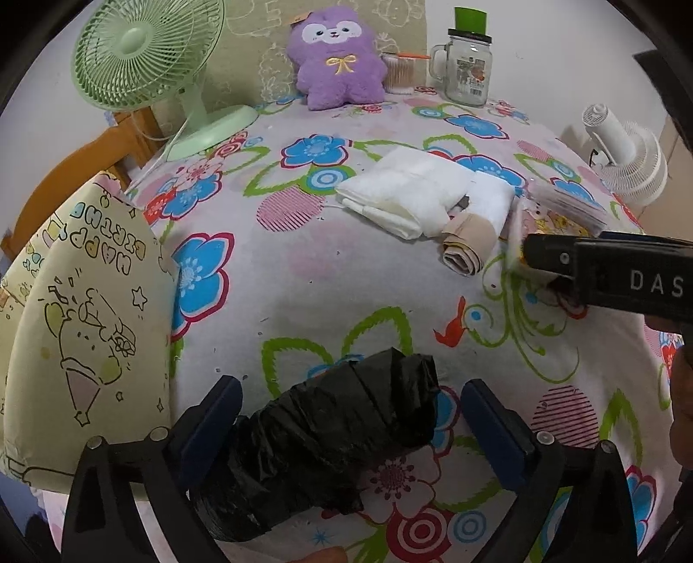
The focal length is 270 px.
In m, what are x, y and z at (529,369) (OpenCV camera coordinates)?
(0.091, 0.034, 0.110)

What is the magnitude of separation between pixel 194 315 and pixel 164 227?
0.126m

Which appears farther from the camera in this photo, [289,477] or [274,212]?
[274,212]

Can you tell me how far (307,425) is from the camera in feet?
0.267

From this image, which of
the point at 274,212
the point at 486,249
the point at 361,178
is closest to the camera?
the point at 486,249

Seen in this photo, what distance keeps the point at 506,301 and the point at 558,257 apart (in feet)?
0.140

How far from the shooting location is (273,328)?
13.6cm

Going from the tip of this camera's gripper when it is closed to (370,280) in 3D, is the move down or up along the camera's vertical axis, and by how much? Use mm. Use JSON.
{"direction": "up", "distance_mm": 47}

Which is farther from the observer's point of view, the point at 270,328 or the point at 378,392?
the point at 270,328

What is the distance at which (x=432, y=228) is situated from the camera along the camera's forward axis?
14.2cm

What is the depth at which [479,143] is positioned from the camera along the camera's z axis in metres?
0.232

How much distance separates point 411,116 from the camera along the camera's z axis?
279 mm

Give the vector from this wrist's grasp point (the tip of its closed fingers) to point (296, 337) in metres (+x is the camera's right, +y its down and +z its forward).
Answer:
(-0.026, -0.017, 0.001)

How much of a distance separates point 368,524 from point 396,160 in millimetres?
218

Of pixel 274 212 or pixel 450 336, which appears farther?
pixel 274 212

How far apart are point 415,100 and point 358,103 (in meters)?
0.093

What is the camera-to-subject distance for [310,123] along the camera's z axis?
28.5cm

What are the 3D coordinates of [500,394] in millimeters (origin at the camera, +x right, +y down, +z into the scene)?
(71, 44, 106)

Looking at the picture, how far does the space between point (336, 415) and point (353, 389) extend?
0.010m

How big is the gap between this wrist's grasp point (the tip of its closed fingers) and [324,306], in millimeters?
37

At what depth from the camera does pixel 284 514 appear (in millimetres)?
74

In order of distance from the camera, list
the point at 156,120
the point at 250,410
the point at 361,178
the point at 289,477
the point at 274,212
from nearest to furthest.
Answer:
the point at 289,477 < the point at 250,410 < the point at 361,178 < the point at 274,212 < the point at 156,120

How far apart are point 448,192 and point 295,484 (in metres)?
0.172

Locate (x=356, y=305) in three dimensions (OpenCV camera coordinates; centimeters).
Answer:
(0.4, 0.2, 13.9)

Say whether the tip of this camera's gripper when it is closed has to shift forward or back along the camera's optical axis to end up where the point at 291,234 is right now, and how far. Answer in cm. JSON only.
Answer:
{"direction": "forward", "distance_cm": 4.1}

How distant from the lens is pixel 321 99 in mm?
299

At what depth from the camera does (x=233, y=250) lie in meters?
0.170
